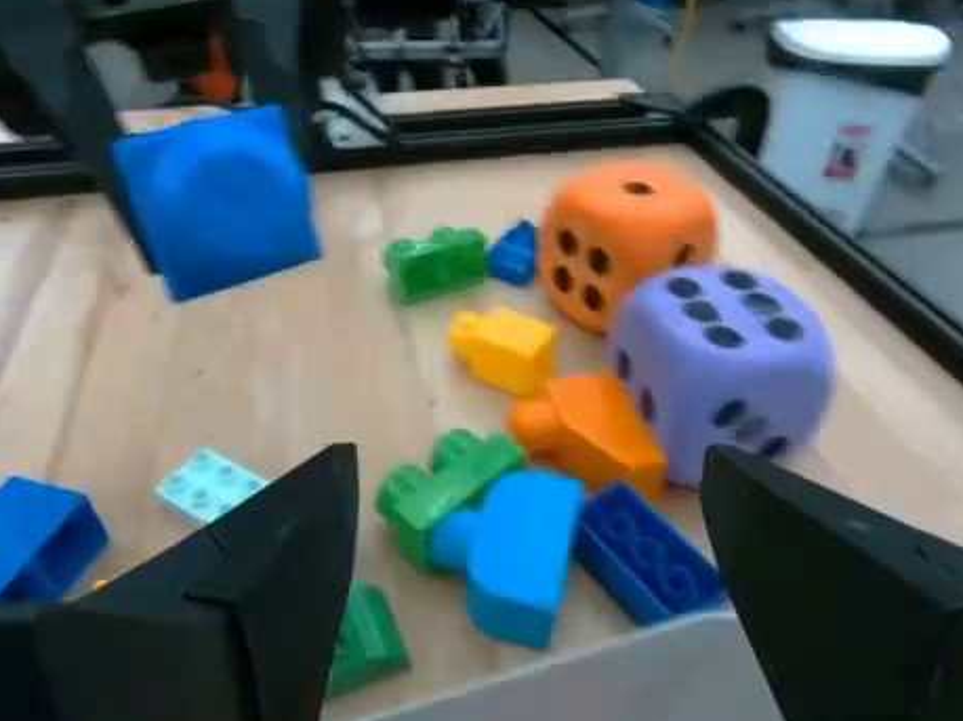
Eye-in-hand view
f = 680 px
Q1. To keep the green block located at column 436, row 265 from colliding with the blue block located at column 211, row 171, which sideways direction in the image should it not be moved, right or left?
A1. left

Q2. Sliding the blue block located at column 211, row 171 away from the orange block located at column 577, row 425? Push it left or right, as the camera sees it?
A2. left

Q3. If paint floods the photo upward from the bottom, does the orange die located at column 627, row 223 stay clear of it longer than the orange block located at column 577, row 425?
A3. yes

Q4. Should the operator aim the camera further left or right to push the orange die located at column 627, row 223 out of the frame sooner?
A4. left

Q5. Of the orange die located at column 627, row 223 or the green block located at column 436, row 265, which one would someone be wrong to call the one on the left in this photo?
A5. the orange die

